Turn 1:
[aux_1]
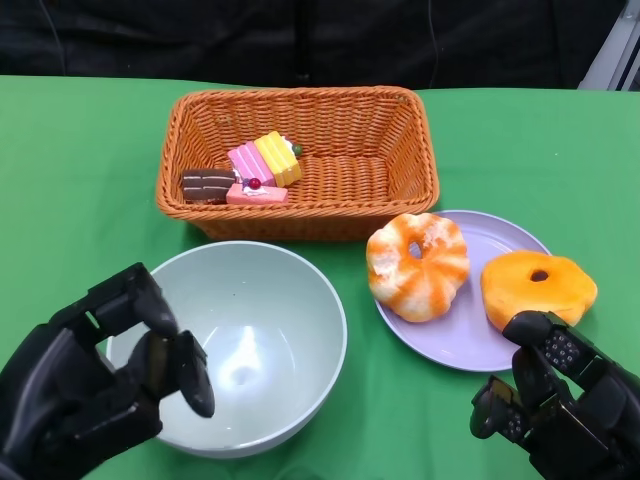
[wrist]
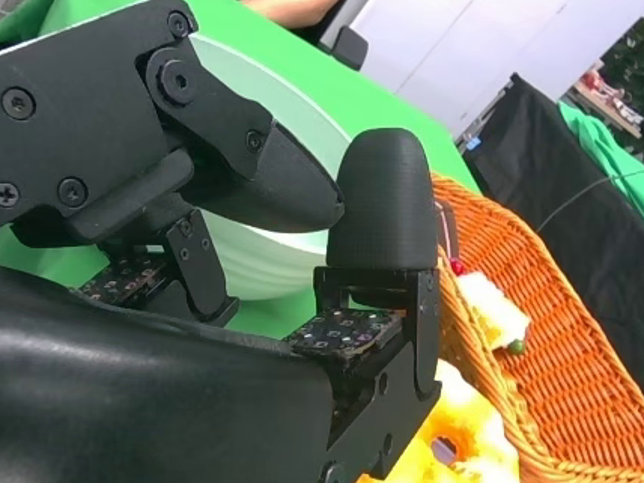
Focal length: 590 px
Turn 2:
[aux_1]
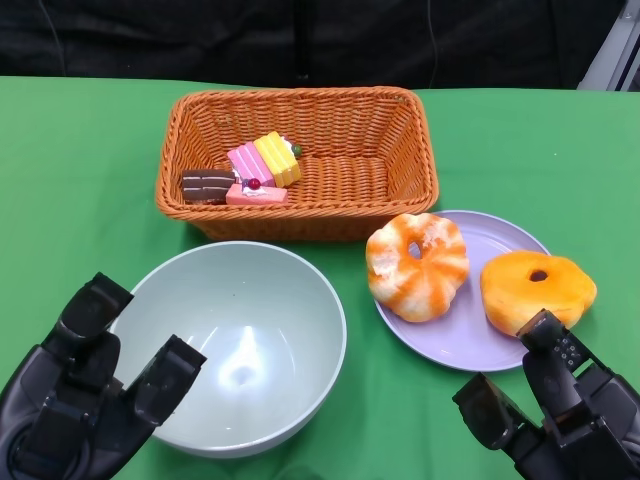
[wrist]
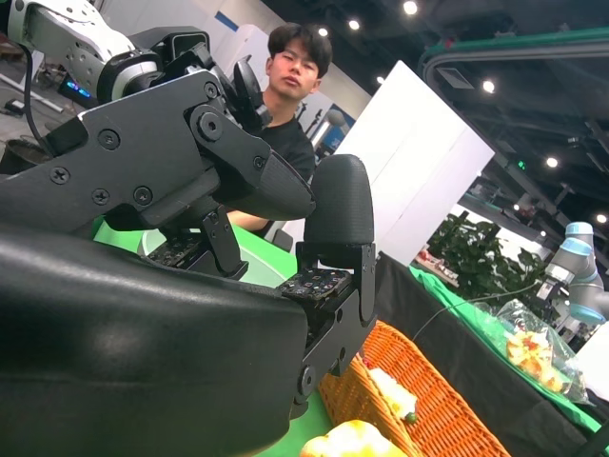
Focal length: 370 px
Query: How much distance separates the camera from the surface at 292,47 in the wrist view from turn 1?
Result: 81.1 cm
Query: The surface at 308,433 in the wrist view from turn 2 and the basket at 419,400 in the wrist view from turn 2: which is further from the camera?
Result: The basket at 419,400 in the wrist view from turn 2
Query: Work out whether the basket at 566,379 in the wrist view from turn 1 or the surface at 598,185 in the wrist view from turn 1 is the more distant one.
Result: The surface at 598,185 in the wrist view from turn 1
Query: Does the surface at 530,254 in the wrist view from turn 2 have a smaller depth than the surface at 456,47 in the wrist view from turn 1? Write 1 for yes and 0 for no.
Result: 0
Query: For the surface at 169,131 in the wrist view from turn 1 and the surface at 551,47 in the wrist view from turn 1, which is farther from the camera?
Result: The surface at 551,47 in the wrist view from turn 1
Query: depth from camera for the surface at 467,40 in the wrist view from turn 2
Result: 409.6 cm
